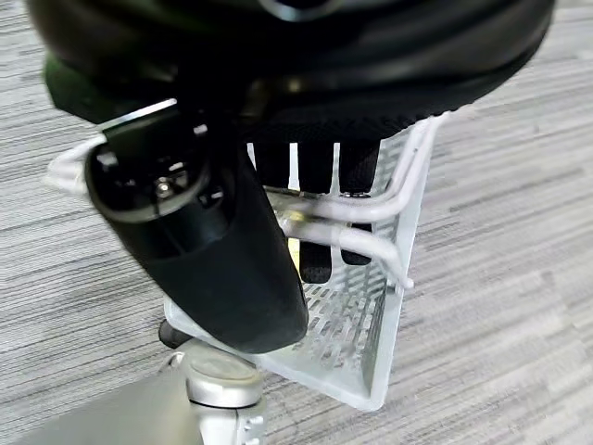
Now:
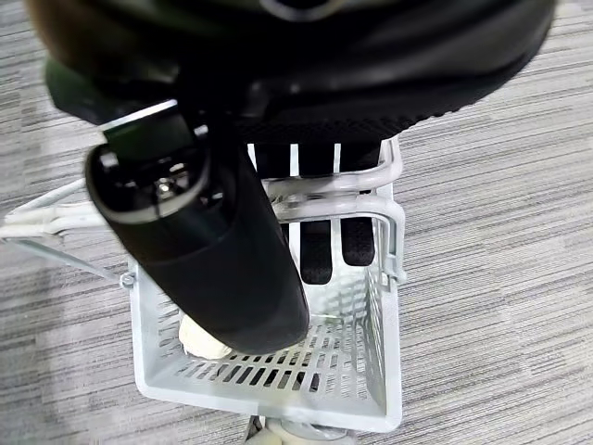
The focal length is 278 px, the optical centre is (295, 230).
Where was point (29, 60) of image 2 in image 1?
out of view
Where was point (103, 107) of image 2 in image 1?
on the gripper
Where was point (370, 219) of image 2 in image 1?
moved
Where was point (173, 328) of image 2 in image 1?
out of view
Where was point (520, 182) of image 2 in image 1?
hidden
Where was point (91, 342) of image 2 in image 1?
out of view
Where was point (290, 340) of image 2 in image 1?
on the gripper
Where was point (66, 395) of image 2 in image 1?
out of view
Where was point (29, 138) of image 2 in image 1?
out of view
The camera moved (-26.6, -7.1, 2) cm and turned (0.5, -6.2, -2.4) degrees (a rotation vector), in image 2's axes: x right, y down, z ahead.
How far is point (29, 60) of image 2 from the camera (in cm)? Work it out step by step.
Same point in image 1: out of view, so can't triangulate
Estimated depth ~ 67.5 cm
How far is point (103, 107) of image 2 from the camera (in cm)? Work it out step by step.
Same point in image 1: it moves with the camera, so can't triangulate
Estimated depth ~ 4.7 cm
